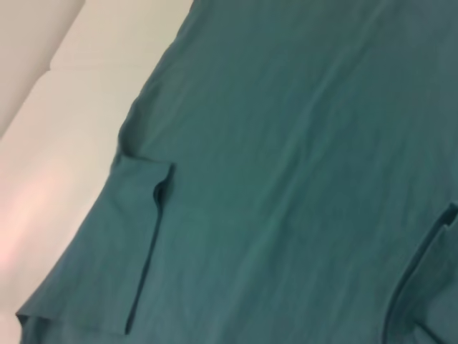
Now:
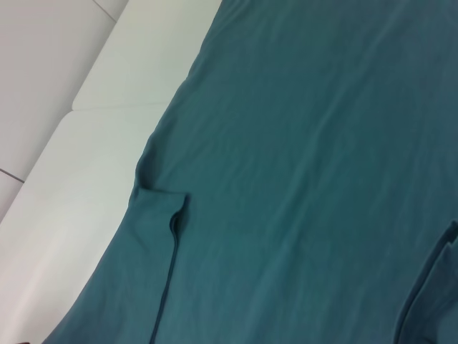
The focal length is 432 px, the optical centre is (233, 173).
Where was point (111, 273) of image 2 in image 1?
[90, 241]
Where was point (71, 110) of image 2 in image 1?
[49, 69]
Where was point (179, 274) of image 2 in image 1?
[162, 245]
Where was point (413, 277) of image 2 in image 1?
[404, 257]
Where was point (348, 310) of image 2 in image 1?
[337, 288]
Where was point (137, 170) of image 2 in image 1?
[119, 135]
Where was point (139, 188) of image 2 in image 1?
[121, 154]
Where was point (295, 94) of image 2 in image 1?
[289, 64]
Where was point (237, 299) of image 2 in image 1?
[222, 273]
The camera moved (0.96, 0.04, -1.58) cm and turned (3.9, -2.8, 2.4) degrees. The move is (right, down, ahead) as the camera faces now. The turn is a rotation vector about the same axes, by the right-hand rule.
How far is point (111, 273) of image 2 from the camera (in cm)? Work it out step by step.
In image 1: (90, 241)
Lens distortion: small
With the camera's turn undone = (90, 241) rotated by (-3.9, 2.8, -2.4) degrees = (115, 276)
Parallax in x = 115 − 111 = 4 px, too small to triangulate
Depth ≈ 51.1 cm
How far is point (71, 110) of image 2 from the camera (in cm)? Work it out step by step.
In image 1: (49, 69)
Lens distortion: small
With the camera's turn undone = (49, 69) rotated by (-3.9, 2.8, -2.4) degrees = (72, 108)
Parallax in y = 108 − 110 = -2 px, too small to triangulate
Depth ≈ 85.2 cm
